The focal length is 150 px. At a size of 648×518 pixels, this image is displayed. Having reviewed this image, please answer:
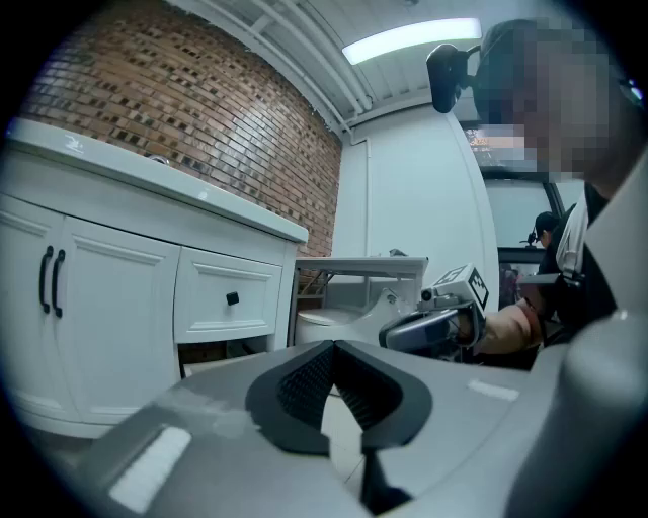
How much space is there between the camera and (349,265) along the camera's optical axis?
0.722 m

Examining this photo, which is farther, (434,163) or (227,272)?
(434,163)

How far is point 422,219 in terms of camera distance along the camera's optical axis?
1.047 m

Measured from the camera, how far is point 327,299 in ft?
4.377

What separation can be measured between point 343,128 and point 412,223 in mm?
1516

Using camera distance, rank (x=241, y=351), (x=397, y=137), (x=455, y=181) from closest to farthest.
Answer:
(x=241, y=351), (x=455, y=181), (x=397, y=137)

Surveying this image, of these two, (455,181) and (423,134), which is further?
(423,134)

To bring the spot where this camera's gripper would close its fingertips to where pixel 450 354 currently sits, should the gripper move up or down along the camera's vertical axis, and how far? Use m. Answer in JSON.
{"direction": "down", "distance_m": 0.078}

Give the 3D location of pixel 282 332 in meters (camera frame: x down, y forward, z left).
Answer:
(0.246, 0.476, 0.144)

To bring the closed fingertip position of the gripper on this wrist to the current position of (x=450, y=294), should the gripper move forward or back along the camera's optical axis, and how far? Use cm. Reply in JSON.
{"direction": "forward", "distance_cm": 7.6}

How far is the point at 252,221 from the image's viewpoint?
0.374 m

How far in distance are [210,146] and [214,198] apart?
66.8 centimetres

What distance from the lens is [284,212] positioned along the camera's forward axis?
3.342 feet

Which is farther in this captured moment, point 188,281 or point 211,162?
point 211,162

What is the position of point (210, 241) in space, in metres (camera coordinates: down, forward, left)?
(-0.044, 0.316, 0.279)

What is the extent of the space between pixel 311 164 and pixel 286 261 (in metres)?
1.103

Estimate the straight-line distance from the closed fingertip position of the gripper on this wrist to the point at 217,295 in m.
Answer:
0.355

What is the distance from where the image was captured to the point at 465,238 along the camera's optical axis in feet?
2.828

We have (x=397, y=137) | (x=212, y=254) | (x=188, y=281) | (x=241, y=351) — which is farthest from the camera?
(x=397, y=137)

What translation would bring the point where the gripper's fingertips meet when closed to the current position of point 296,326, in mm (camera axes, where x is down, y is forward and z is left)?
(343, 743, 184)

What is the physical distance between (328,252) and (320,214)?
35.1 cm

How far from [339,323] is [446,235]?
3.176 feet

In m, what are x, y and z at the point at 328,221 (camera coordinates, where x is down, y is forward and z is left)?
(-0.362, 1.408, -0.024)

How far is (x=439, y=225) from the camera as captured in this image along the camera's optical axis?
97.1 cm

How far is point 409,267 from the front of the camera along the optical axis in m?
0.616

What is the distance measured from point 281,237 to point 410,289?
28.55 inches

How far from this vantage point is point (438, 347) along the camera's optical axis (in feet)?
0.549
